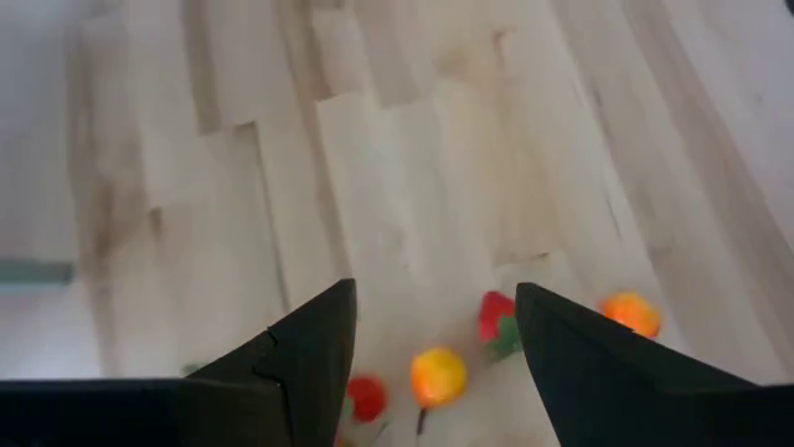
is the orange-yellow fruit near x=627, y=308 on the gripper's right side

yes

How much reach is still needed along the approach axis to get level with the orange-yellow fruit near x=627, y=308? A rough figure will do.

around 9 centimeters

